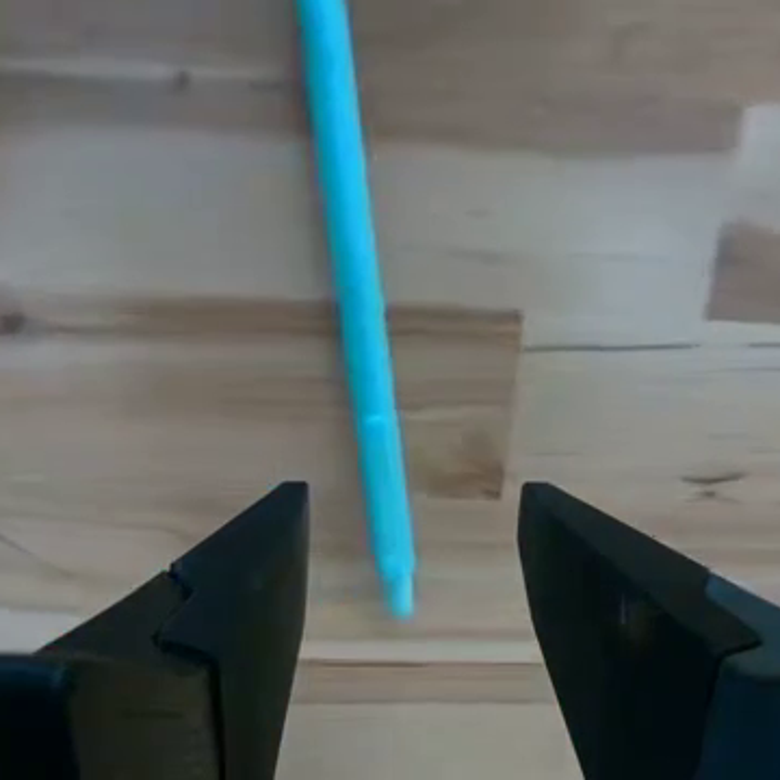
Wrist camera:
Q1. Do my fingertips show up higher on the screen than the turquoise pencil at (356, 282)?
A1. No.

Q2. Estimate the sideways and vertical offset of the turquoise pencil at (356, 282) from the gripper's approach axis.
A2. Left 1.2 cm; up 2.8 cm.

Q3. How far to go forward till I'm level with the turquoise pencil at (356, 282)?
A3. 4.5 cm.

